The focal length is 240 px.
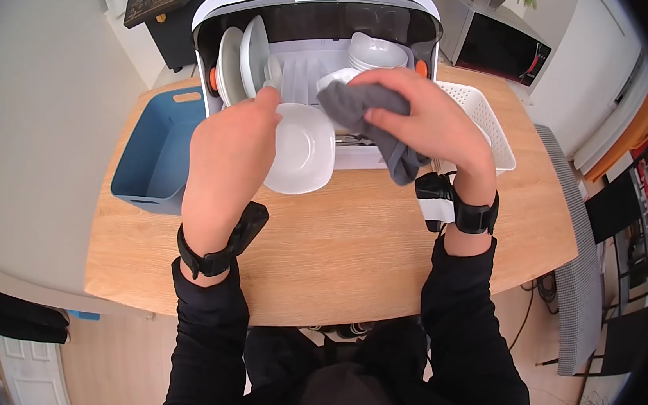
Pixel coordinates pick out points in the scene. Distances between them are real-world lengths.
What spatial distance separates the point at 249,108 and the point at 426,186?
0.594 ft

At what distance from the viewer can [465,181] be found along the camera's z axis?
0.193 meters

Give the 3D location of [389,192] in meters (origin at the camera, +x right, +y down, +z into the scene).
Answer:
(0.111, -0.017, 0.400)

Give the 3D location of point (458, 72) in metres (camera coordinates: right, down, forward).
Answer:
(0.393, -0.367, 0.534)

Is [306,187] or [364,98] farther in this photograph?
[306,187]

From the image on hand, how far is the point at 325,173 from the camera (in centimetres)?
28.3

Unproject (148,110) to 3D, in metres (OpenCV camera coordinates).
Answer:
(-0.361, -0.192, 0.372)

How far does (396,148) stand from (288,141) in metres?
0.120

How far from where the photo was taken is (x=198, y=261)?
0.179m

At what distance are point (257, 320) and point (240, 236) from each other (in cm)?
17.0

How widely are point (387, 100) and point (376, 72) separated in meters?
0.030

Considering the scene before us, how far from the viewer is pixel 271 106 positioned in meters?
0.191

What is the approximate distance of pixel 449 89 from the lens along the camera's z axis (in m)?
0.397

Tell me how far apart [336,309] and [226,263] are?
0.617 ft

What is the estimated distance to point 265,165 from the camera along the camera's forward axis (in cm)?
19.8

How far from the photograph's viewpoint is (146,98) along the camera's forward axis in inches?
21.42

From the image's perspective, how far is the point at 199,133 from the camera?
17.6 centimetres

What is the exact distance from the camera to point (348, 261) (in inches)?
13.81

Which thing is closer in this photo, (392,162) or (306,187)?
(392,162)

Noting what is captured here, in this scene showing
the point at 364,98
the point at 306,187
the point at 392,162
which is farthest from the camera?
the point at 306,187

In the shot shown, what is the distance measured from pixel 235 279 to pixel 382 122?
0.779ft

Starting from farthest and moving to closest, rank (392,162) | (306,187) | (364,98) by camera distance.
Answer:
1. (306,187)
2. (392,162)
3. (364,98)
